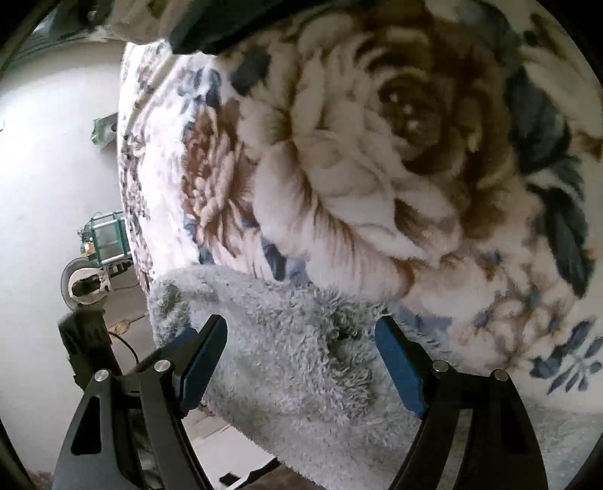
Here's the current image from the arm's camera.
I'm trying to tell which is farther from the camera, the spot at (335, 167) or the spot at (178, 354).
The spot at (335, 167).
